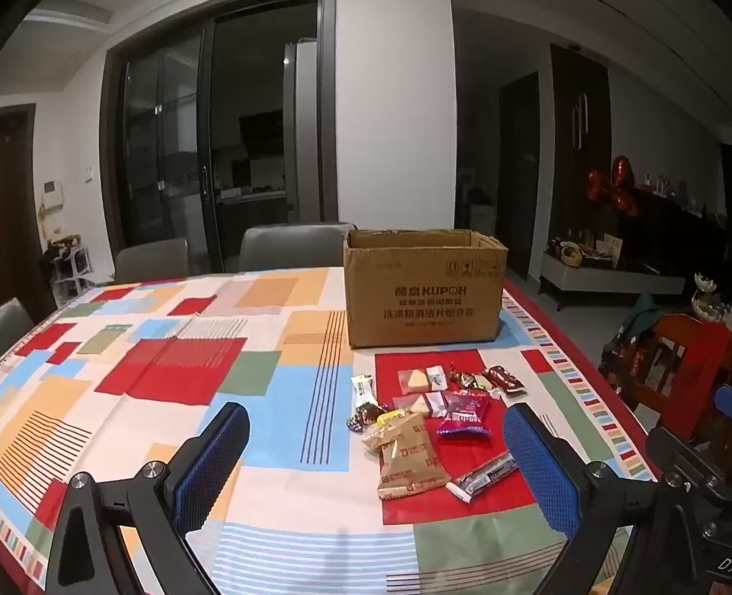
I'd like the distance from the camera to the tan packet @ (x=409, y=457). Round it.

24 cm.

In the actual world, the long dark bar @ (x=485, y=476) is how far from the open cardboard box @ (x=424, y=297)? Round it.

Roughly 26 cm.

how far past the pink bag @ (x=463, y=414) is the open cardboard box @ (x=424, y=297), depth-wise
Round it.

The open cardboard box @ (x=424, y=297) is farther by 13 cm.

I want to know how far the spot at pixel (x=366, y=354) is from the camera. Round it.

Depth: 45 cm.

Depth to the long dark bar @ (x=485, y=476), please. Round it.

The long dark bar @ (x=485, y=476) sits about 23 cm away.

